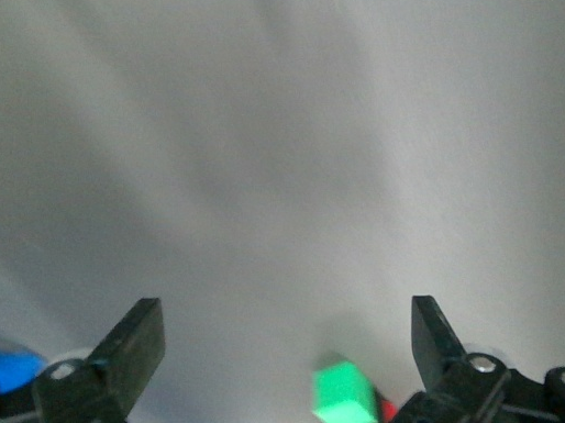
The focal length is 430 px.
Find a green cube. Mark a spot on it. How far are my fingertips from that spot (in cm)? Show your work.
Where the fingertips would meet: at (288, 325), depth ≈ 16.4 cm
Green cube: at (345, 398), depth ≈ 33.4 cm
Forward = object depth - fingertip depth = 33.4 - 16.4 = 17.0 cm
Right of the fingertips ≈ 3.4 cm
Down from the fingertips ≈ 12.3 cm
Distance = sqrt(forward^2 + right^2 + down^2) = sqrt(17.0^2 + 3.4^2 + 12.3^2) = 21.3 cm
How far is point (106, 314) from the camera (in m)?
0.32
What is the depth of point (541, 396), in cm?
9.9
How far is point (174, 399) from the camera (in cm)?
38.3
